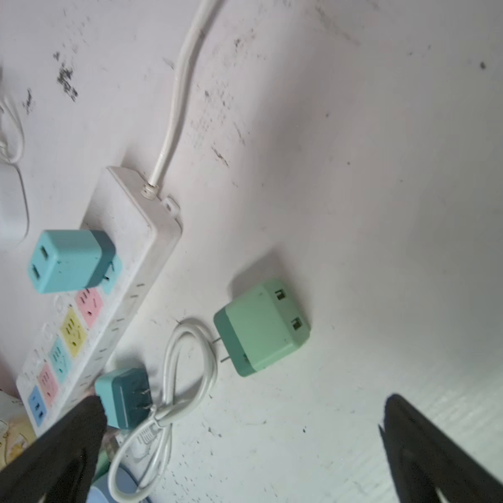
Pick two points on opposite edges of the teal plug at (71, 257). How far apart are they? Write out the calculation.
Physical size ~ 4.5 cm
Edges: (71, 230), (72, 291)
Size in the image = sqrt((72 - 71)**2 + (291 - 230)**2) = 61 px
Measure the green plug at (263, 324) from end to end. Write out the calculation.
Physical size ~ 5.1 cm
Edges: (225, 347), (298, 305)
Size in the image = sqrt((298 - 225)**2 + (347 - 305)**2) = 84 px
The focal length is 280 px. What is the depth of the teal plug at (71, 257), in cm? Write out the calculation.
Depth = focal length * physical size / size in the image = 280 * 4.5 / 61 = 20.7 cm
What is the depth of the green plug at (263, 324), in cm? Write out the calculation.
Depth = focal length * physical size / size in the image = 280 * 5.1 / 84 = 17.0 cm
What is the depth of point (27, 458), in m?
0.067
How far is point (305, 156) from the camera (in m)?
0.169
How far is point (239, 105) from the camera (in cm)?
19.1
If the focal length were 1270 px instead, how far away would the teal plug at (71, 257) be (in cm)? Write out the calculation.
Depth = focal length * physical size / size in the image = 1270 * 4.5 / 61 = 93.7 cm
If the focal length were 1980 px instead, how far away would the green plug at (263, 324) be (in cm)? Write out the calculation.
Depth = focal length * physical size / size in the image = 1980 * 5.1 / 84 = 120.2 cm
